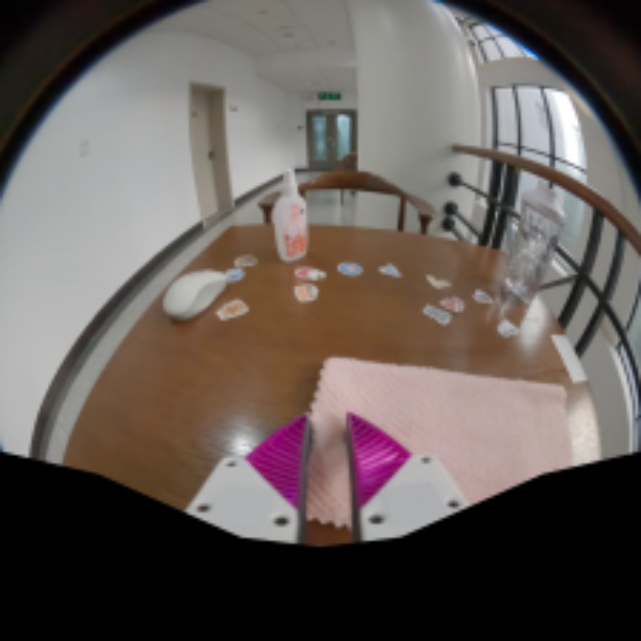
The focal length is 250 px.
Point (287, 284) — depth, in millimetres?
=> About 357 mm.
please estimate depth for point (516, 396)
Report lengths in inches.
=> About 7.2 in.
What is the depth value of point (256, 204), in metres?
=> Point (256, 204) sits about 3.583 m away.
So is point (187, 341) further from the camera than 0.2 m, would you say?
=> Yes.
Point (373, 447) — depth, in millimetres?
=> 112 mm.
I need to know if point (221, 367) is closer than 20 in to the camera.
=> Yes.
